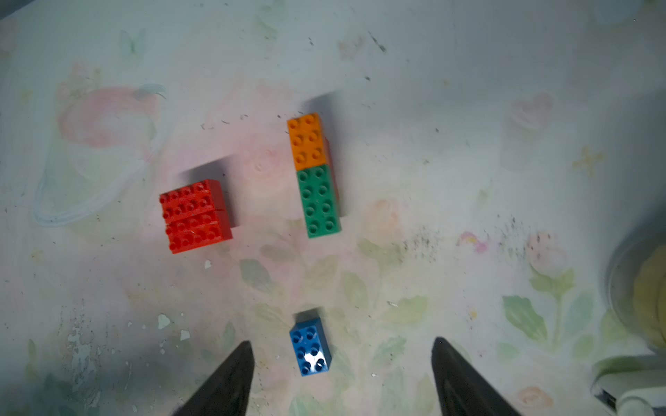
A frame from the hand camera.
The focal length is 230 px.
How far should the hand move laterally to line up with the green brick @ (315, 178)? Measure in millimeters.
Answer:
left 22 millimeters
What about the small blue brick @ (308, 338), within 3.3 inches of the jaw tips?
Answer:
nope
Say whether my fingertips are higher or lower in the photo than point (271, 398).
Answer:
higher
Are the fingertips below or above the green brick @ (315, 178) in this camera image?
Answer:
below
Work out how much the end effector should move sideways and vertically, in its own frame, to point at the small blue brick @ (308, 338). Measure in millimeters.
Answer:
left 31 millimeters, down 135 millimeters
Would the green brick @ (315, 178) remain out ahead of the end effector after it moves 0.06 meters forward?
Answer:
yep
